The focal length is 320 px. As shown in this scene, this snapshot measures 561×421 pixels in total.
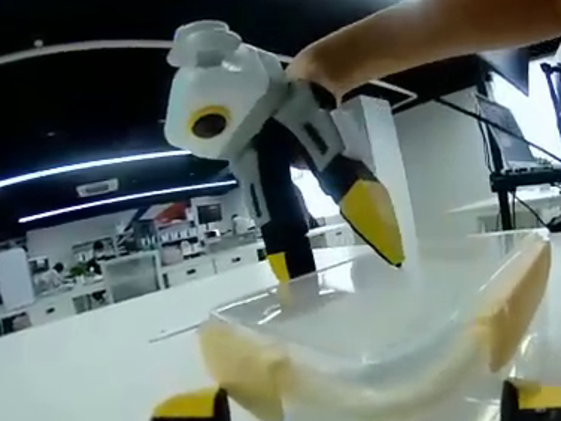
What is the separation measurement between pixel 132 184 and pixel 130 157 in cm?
109.5

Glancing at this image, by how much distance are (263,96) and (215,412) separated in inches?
7.32

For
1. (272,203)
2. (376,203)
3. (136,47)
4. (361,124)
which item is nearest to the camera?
(376,203)

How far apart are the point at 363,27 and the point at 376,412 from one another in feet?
0.845

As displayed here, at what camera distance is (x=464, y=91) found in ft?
14.333

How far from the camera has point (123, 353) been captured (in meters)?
0.379

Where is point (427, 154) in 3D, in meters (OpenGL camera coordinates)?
(2.492, 1.023, -4.960)

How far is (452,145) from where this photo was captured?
4.564 meters

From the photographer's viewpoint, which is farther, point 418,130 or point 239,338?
point 418,130

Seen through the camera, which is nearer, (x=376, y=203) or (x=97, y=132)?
(x=376, y=203)

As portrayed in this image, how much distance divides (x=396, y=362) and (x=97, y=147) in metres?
5.158

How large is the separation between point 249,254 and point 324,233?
2.808 ft

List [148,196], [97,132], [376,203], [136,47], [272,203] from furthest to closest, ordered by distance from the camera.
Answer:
[148,196] → [97,132] → [136,47] → [272,203] → [376,203]

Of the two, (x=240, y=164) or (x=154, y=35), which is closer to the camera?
(x=240, y=164)

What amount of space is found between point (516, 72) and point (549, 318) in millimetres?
1041

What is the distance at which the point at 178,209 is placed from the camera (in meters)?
6.003

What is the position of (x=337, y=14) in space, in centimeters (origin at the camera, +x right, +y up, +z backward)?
(45.8, 204.1, -276.1)

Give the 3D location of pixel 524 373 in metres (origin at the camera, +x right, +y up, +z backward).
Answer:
(0.143, -0.099, -0.127)

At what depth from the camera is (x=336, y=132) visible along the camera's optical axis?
19.1 centimetres

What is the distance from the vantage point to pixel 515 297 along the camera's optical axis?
0.078m

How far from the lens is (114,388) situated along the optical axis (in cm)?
25.8

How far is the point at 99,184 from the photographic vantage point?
5.466m

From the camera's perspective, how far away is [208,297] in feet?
2.216
